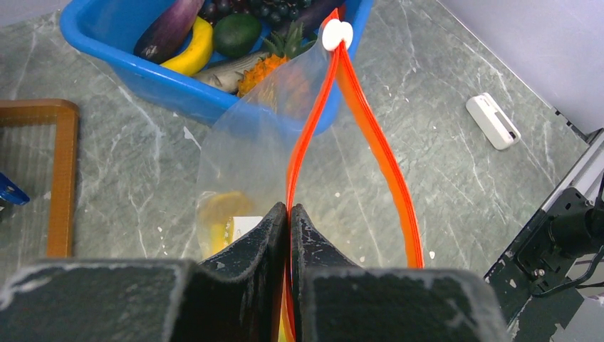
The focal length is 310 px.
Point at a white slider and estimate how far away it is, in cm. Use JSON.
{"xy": [338, 28], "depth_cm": 14.9}
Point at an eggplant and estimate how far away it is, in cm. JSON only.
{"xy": [162, 38], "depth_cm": 41.9}
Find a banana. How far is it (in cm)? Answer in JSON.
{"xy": [187, 63], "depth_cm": 43.2}
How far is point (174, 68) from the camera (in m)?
0.42
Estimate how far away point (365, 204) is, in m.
0.45
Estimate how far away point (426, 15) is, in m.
0.64
